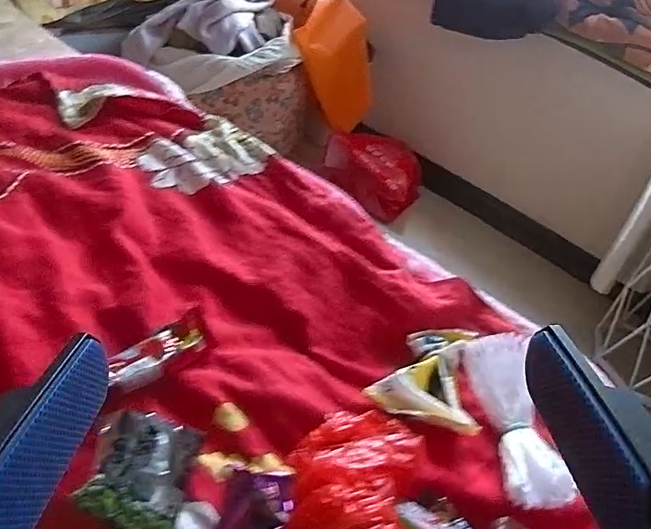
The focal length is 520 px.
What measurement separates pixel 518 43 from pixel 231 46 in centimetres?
84.9

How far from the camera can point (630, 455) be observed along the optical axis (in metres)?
0.07

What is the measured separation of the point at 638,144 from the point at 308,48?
100.4cm

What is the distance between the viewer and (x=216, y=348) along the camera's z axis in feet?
1.06

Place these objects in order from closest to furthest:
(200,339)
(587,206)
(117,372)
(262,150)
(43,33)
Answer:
(117,372) < (200,339) < (262,150) < (43,33) < (587,206)

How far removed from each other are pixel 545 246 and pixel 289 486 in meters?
1.53

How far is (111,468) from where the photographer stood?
0.718 ft

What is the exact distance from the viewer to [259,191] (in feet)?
1.62

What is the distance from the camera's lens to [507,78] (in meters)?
1.43

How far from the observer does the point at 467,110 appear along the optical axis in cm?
155.2

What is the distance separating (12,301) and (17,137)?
0.26 meters

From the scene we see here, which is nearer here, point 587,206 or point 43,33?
point 43,33

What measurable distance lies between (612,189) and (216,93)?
1.20 metres

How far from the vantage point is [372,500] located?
21.6cm

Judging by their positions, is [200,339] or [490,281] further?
[490,281]

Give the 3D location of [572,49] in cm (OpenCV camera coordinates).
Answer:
(72.3, -59.9, 127.6)

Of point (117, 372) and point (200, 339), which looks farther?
point (200, 339)

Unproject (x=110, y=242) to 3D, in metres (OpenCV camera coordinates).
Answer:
(-0.161, -0.014, 0.365)

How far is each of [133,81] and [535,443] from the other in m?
0.62

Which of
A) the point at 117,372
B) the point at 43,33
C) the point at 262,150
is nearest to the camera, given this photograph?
the point at 117,372

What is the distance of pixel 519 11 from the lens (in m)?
1.26

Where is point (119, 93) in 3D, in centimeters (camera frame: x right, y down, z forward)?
(-23.6, -19.2, 53.3)

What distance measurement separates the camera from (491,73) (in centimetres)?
145.1
